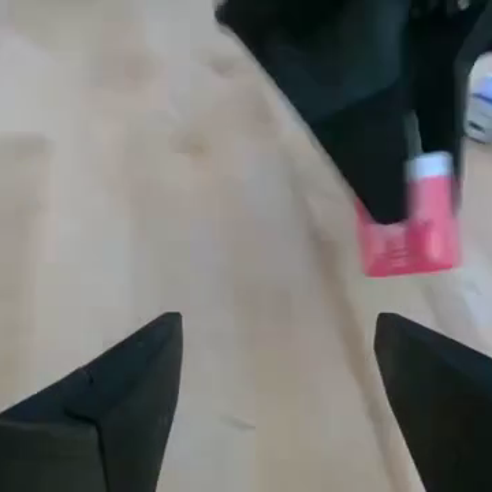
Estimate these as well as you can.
**Question:** Next target the plug at pixel (412, 237): what gripper-frame move gets the fingertips there?
**Answer:** Move the gripper 4.1 centimetres to the right, 1.5 centimetres up and 2.6 centimetres forward.

